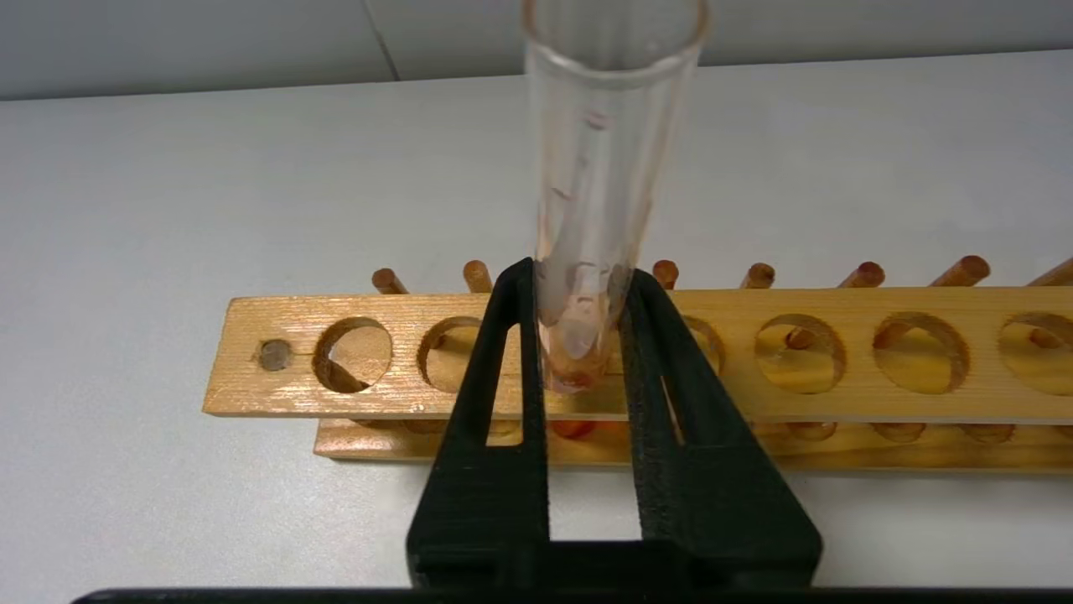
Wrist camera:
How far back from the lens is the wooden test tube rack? Depth: 5.5 in.
